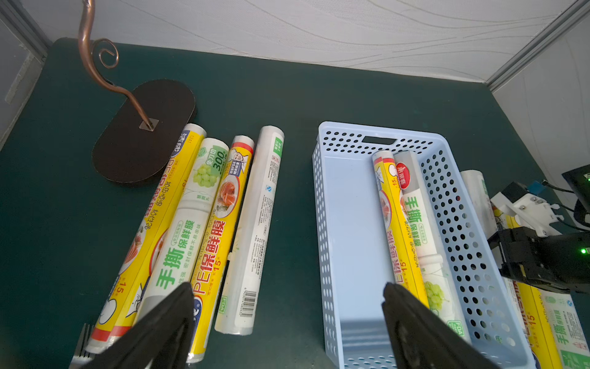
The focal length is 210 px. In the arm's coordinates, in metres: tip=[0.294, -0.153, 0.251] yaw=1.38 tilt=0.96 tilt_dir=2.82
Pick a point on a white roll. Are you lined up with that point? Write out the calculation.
White roll: at (234, 322)
Where the gripper would land, going straight down: (263, 295)
Gap right in the picture: about -0.036 m
Gap up in the picture: about -0.026 m
Picture right, in the arm's axes = (cos(yaw), sin(yaw)) = (cos(1.38), sin(1.38)) = (0.190, 0.982)
Picture up, in the arm's axes = (-sin(yaw), cos(yaw)) = (-0.982, 0.190)
Move = gap right * picture right + gap up * picture up = -0.036 * (0.190, 0.982) + (-0.026) * (-0.982, 0.190) = (0.019, -0.040) m
Target = tip + move = (0.294, -0.153) + (0.019, -0.040) = (0.313, -0.193) m
Length of the move = sqrt(0.019^2 + (-0.040)^2) = 0.044 m
Lined up (within 0.02 m)? 0.044 >= 0.02, so no
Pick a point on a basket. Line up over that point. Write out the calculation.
Basket: at (355, 262)
Where the gripper would land, going straight down: (263, 295)
Gap right in the picture: about 0.152 m
Gap up in the picture: about 0.046 m
Picture right, in the arm's axes = (cos(yaw), sin(yaw)) = (cos(1.38), sin(1.38)) = (0.190, 0.982)
Picture up, in the arm's axes = (-sin(yaw), cos(yaw)) = (-0.982, 0.190)
Move = gap right * picture right + gap up * picture up = 0.152 * (0.190, 0.982) + 0.046 * (-0.982, 0.190) = (-0.016, 0.158) m
Target = tip + move = (0.294, -0.153) + (-0.016, 0.158) = (0.278, 0.005) m
Length of the move = sqrt((-0.016)^2 + 0.158^2) = 0.159 m
Already lined up (within 0.02 m)? 0.159 >= 0.02, so no
